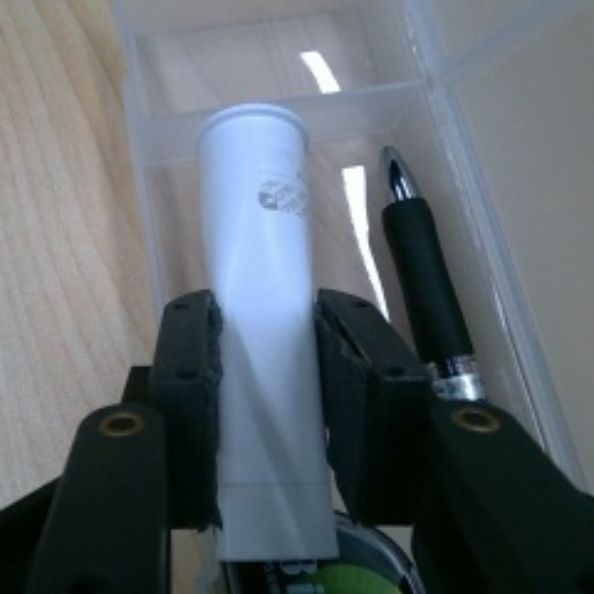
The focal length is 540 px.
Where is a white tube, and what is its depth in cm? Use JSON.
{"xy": [273, 473], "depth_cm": 7.7}
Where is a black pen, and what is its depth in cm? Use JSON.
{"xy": [444, 350], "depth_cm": 11.7}
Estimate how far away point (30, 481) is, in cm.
12.1
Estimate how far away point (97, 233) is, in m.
0.14
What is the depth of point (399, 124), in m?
0.14
